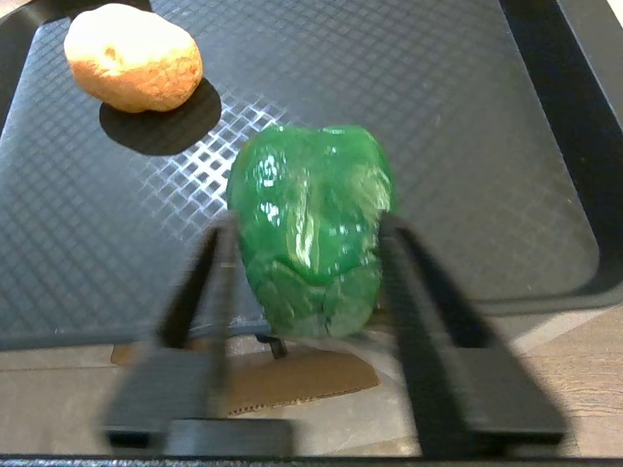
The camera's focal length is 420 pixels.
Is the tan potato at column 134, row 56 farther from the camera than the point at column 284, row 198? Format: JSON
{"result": true}
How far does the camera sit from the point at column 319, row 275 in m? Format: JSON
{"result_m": 0.156}
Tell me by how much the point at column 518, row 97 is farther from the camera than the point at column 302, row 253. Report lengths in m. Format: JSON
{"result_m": 0.104}
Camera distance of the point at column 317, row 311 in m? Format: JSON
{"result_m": 0.160}
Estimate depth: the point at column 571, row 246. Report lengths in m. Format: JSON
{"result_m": 0.216}
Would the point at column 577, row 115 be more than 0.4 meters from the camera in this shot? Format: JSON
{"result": false}
